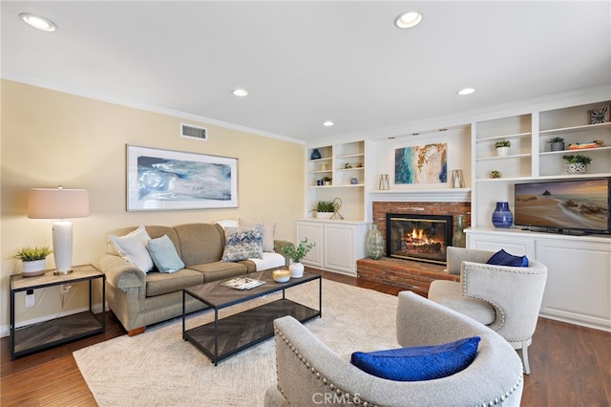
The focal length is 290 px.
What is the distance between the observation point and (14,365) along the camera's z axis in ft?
7.10

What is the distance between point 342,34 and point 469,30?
866 mm

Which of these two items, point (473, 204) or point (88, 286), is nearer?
point (88, 286)

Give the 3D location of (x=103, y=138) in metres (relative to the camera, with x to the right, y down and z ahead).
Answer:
(-2.28, -0.74, 3.23)

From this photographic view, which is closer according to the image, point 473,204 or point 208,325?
point 208,325

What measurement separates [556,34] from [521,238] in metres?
2.06

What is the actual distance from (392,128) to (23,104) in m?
4.47

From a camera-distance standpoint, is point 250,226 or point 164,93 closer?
point 164,93

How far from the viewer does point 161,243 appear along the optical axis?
317 centimetres

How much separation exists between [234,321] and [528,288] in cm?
243

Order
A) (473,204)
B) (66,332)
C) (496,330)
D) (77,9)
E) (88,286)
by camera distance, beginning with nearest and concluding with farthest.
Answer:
1. (77,9)
2. (496,330)
3. (66,332)
4. (88,286)
5. (473,204)

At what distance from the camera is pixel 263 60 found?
2.40 metres

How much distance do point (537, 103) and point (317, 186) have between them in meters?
3.46

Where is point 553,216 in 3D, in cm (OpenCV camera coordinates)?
(274, 14, 317)

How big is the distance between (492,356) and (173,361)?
221 cm

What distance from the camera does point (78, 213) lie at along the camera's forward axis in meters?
2.69

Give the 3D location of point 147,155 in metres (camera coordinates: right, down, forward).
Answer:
(-1.97, -0.60, 3.56)

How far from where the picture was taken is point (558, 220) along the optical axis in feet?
10.3

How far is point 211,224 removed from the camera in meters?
4.01

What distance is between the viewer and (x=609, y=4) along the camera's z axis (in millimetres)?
1704

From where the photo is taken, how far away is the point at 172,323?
2.88m

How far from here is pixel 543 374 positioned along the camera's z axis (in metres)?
2.06

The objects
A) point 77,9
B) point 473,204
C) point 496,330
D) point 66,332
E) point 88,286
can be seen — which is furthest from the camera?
point 473,204
